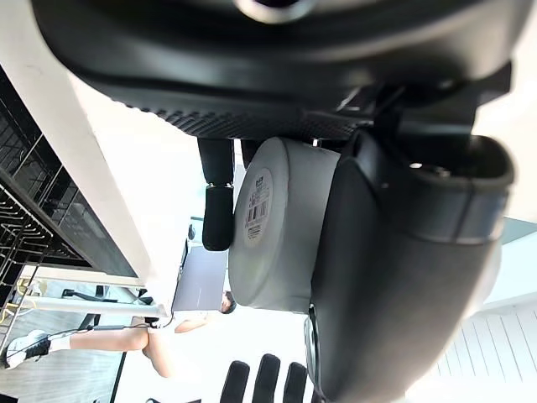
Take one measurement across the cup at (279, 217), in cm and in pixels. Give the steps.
Actual size ≈ 5.8 cm
Opposite edges: (261, 308), (295, 141)
Size in the image = √((295 - 261)² + (308 - 141)²) = 170 px
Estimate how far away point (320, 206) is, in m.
0.079
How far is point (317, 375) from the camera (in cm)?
6.5
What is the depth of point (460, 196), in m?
0.038
